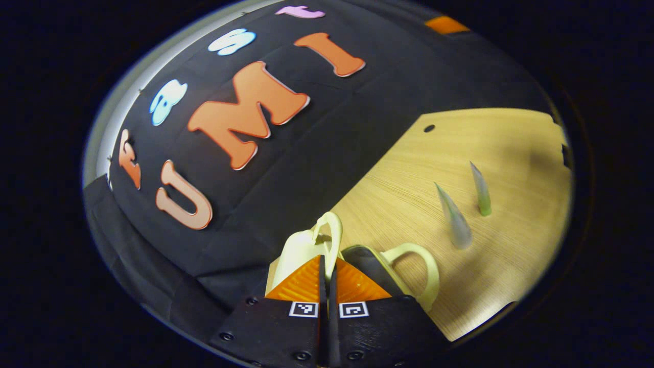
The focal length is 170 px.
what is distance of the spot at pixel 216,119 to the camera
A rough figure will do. 0.39 meters
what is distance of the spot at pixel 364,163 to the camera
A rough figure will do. 0.57 meters
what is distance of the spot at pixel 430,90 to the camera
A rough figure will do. 0.45 meters
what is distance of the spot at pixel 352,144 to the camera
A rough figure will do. 0.54 meters
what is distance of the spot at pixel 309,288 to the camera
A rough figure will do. 0.08 meters
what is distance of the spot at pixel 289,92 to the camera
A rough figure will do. 0.42 meters
